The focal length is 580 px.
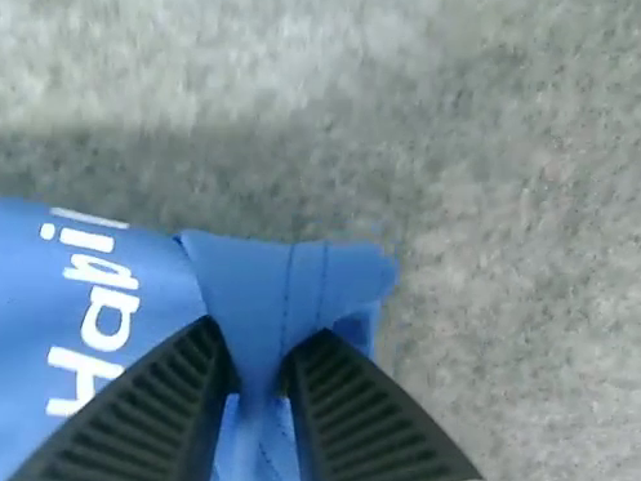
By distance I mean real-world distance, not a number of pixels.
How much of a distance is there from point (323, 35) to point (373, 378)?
92 mm

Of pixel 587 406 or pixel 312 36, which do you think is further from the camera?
pixel 587 406

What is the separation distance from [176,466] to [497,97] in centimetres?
12.5

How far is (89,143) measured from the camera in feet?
0.515

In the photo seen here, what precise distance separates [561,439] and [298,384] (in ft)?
0.418

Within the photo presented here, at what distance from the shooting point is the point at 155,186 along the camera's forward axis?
16.2 centimetres

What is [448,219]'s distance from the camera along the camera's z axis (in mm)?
170

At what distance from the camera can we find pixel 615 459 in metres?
0.201

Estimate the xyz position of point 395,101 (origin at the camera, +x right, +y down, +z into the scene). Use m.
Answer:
(0.020, -0.038, 0.159)

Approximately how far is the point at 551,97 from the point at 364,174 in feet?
0.180

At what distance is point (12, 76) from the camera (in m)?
0.150

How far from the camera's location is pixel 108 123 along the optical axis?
15.6cm

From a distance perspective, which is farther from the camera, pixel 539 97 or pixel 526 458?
pixel 526 458

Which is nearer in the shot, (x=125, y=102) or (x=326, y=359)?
(x=326, y=359)

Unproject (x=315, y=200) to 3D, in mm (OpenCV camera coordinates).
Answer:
(-1, -11, 166)

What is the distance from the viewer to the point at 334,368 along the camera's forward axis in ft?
0.364

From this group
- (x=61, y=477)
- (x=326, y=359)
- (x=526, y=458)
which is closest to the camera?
(x=61, y=477)

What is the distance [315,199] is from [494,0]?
2.78 inches

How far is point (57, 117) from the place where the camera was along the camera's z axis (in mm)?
154

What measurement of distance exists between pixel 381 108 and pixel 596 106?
0.195 ft

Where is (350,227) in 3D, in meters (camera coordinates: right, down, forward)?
(0.009, -0.004, 0.169)

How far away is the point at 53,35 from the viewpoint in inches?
5.83

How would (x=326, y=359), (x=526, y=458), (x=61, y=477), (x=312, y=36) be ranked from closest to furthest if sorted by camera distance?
1. (x=61, y=477)
2. (x=326, y=359)
3. (x=312, y=36)
4. (x=526, y=458)
